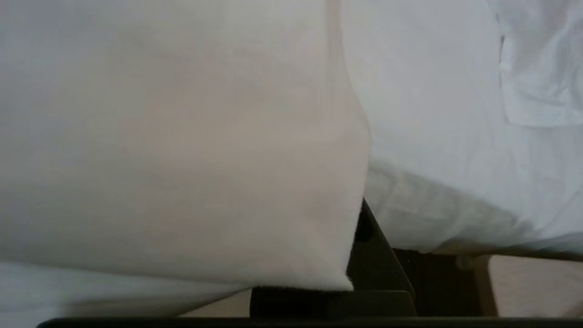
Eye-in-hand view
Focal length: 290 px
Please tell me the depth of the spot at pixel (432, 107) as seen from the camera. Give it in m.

That's 0.302 metres.

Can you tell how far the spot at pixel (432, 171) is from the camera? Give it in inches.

Around 11.4 inches.

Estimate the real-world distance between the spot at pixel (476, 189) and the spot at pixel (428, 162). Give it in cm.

Just about 7.9 centimetres.

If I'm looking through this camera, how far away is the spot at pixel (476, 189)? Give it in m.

0.319 metres, roughly.

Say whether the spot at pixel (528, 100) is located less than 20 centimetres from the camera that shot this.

No.

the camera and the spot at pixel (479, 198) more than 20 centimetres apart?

Yes.

